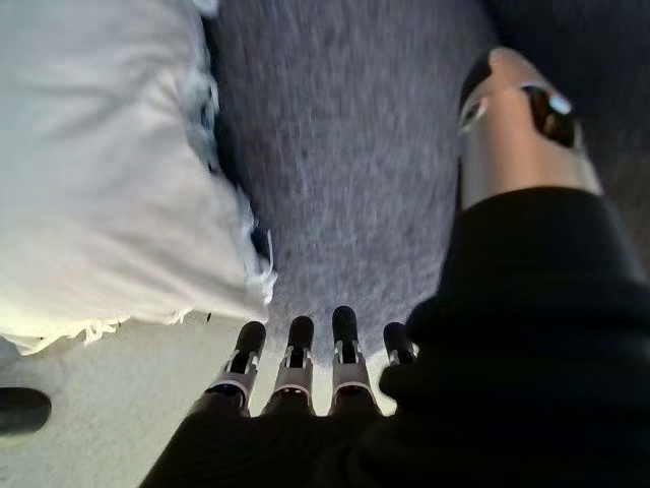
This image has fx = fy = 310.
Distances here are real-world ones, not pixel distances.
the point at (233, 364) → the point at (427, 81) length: 37.2 cm
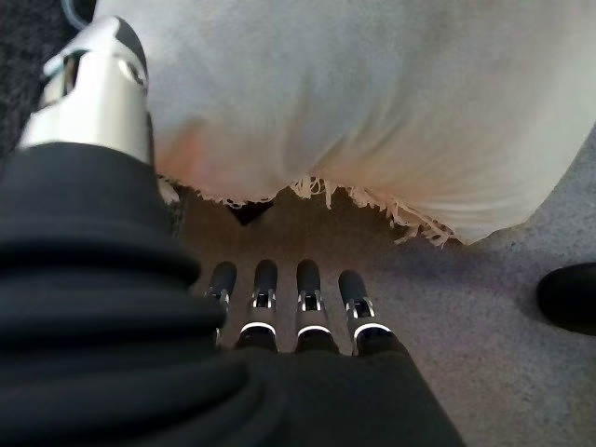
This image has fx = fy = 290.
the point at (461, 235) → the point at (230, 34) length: 29.3 cm
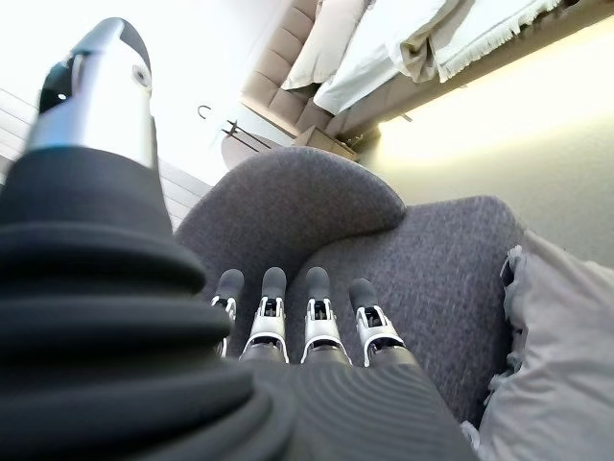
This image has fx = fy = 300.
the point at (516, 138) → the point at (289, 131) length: 145.1 cm
